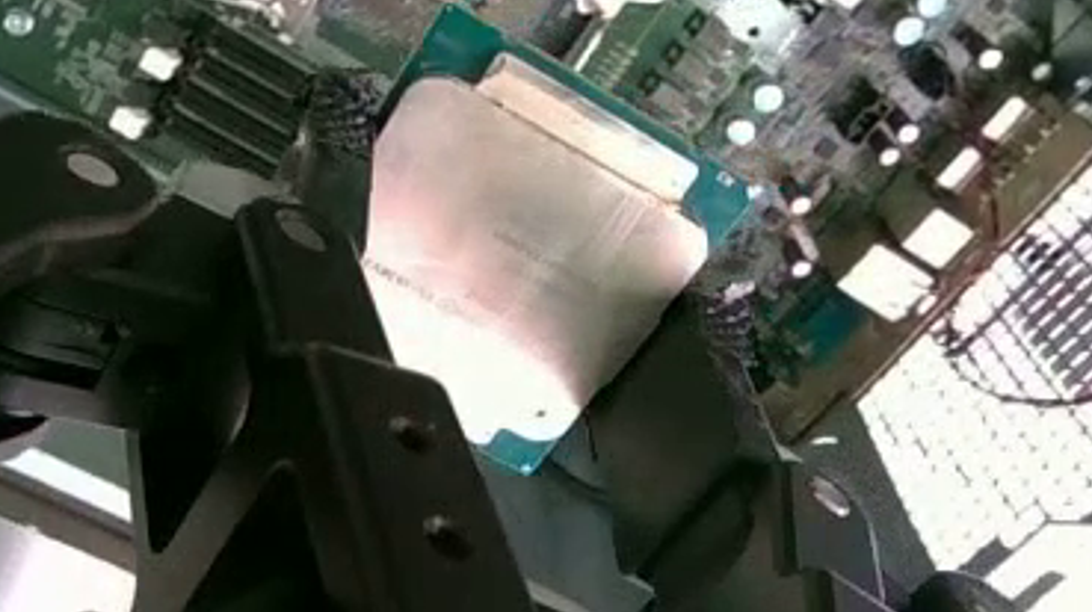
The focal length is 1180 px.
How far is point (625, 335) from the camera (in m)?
0.15
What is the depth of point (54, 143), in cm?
10.6
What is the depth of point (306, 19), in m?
0.33
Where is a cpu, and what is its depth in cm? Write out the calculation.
Position in the image: (528, 258)
Edges: (373, 139), (640, 345)
Span in the image = sqrt((640 - 373)^2 + (345 - 139)^2) = 337 px
Physical span ≈ 4.3 cm
Distance = focal length * physical span / span in the image = 1180 * 4.3 / 337 = 15.1 cm
